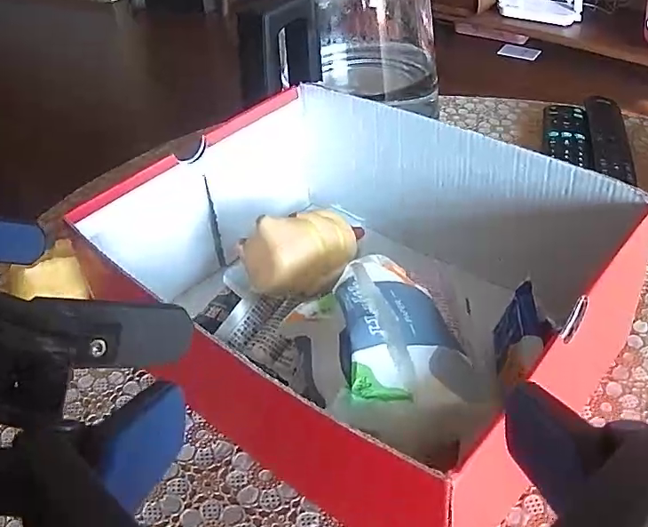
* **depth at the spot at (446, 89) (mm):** 1794
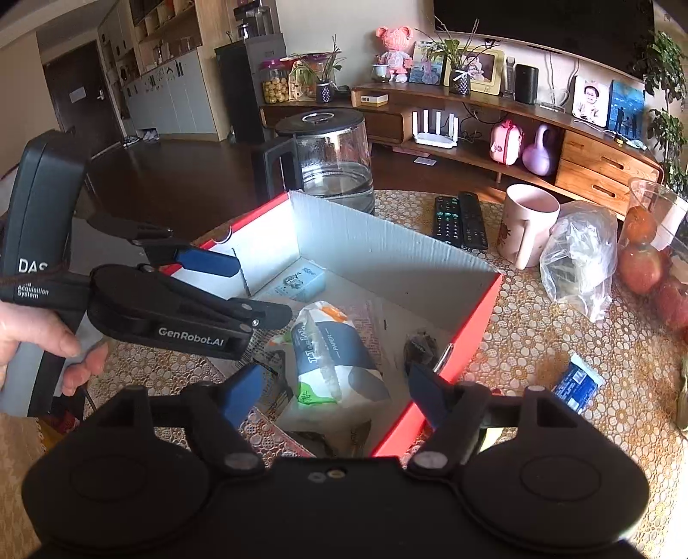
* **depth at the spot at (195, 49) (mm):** 2014
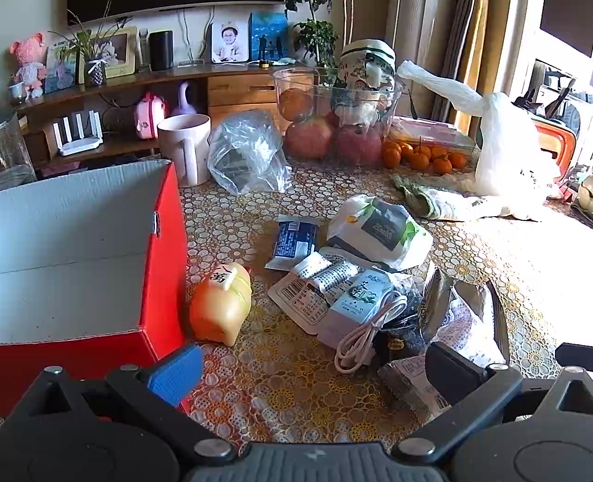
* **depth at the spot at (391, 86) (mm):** 545
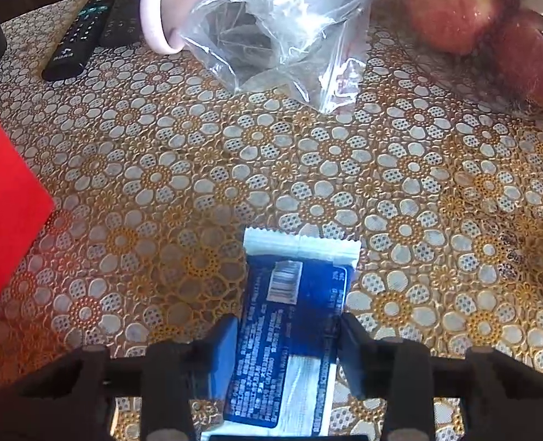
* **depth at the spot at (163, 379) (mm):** 74
